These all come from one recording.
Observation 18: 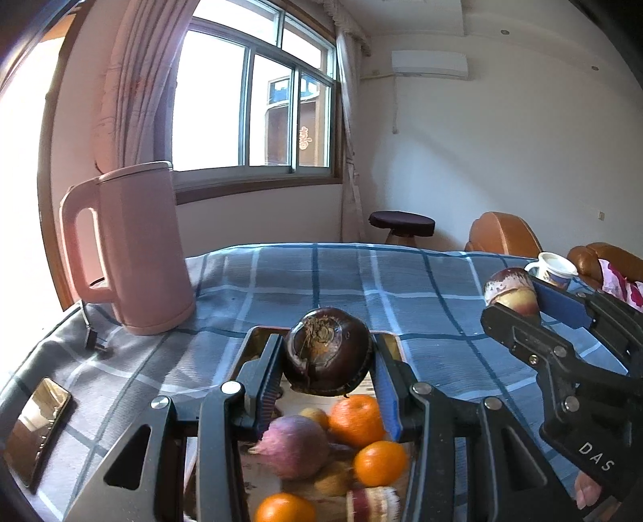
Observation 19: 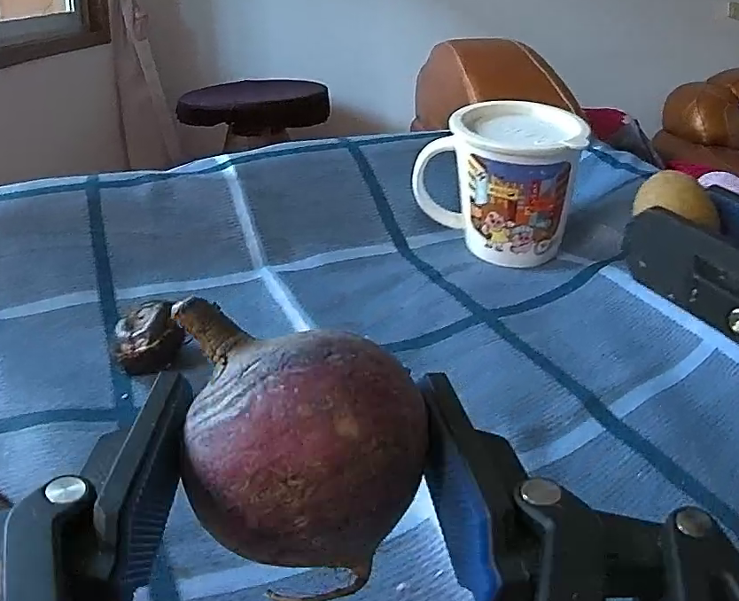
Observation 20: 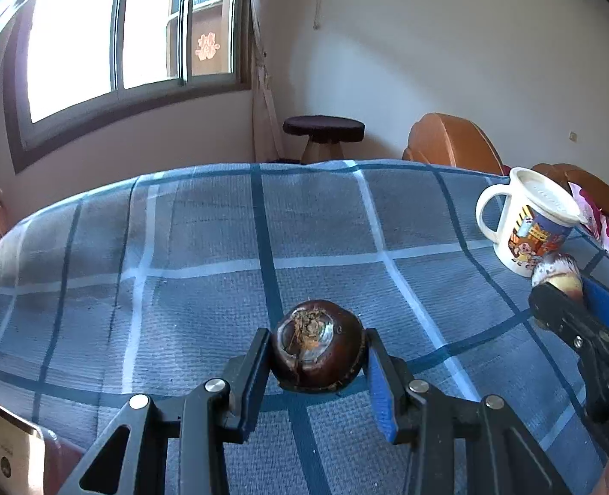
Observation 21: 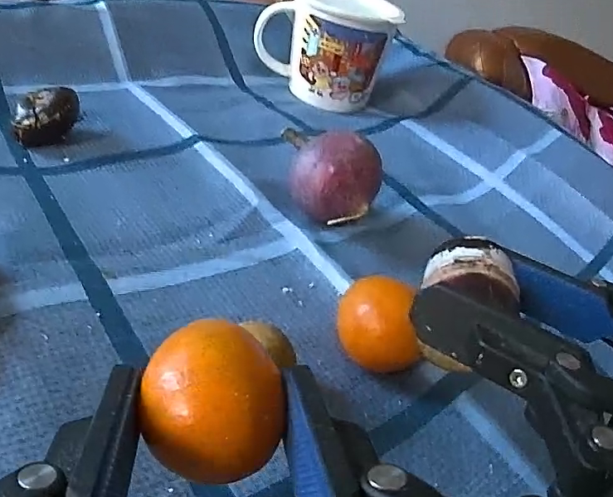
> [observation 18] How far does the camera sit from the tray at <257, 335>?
Approx. 23.9cm
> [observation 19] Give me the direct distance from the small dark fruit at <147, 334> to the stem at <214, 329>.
Approx. 16.9cm
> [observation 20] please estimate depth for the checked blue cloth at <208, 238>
Approx. 21.3cm
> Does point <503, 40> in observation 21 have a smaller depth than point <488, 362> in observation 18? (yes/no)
No
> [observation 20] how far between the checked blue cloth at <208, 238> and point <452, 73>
Approx. 237.6cm
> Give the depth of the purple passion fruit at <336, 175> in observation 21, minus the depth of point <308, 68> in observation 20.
-171.0cm
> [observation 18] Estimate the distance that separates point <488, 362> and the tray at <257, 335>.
Approx. 27.4cm
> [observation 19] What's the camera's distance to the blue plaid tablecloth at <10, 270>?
Approx. 30.2cm
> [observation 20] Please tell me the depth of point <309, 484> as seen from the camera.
Approx. 8.8cm
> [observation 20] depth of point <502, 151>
Approx. 175.9cm
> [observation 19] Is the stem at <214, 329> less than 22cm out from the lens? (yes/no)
Yes
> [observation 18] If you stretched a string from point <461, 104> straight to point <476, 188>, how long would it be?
Approx. 90.6cm
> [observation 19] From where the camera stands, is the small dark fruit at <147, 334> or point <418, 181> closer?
The small dark fruit at <147, 334>
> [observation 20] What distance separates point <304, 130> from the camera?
Approx. 176.4cm
